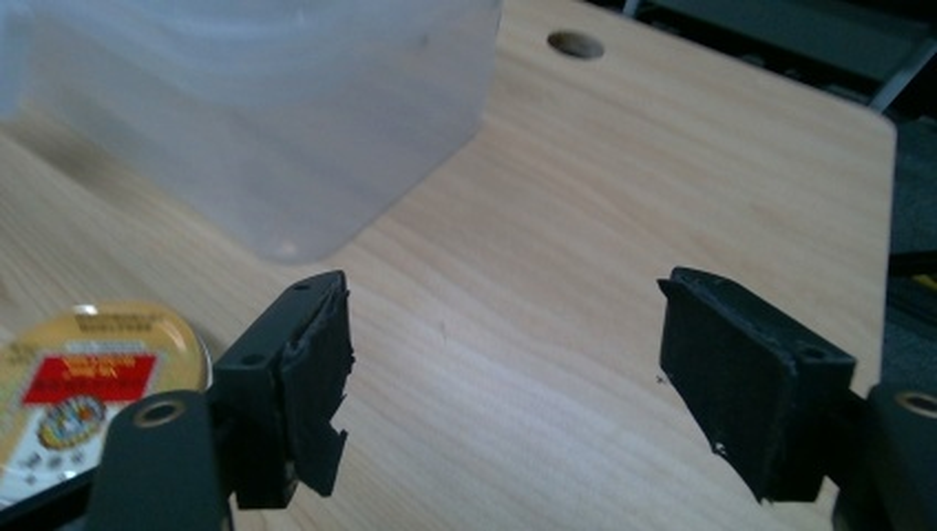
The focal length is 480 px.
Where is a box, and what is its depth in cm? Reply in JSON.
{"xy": [283, 105], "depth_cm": 17.2}
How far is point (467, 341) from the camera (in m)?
0.212
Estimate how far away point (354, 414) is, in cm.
18.6
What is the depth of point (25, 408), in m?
0.151
